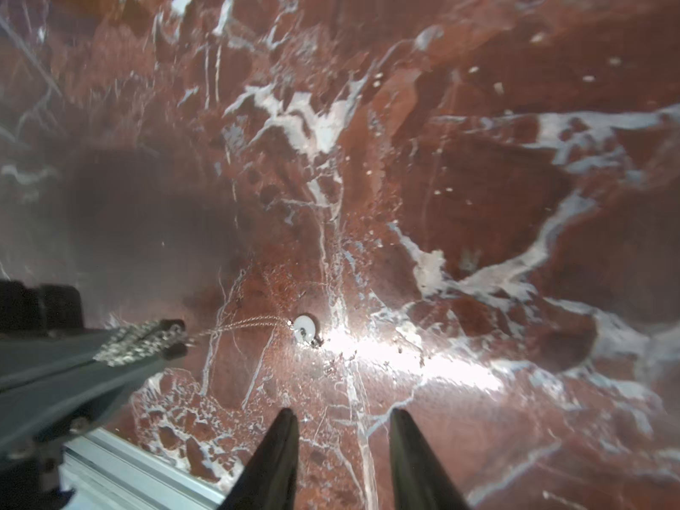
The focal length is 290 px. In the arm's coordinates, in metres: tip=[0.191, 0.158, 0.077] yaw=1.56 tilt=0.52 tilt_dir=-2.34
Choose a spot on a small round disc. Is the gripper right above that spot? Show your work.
Small round disc: pixel (304, 328)
Spot straight below the gripper: (393, 340)
Offset right in the picture ≈ -0.057 m
Offset up in the picture ≈ -0.001 m
Picture right, in the arm's axes = (cos(yaw), sin(yaw)) = (cos(1.56), sin(1.56)) = (0.011, 1.000)
Picture up, in the arm's axes = (-sin(yaw), cos(yaw)) = (-1.000, 0.011)
Move = offset right × picture right + offset up × picture up = -0.057 × (0.011, 1.000) + (-0.001) × (-1.000, 0.011) = (0.000, -0.057) m
Goal = tip + move = (0.191, 0.158) + (0.000, -0.057) = (0.191, 0.101) m
Distance to move = √(0.000² + (-0.057)²) = 0.057 m
Lined up (within 0.02 m)? 0.057 ≥ 0.02, so no
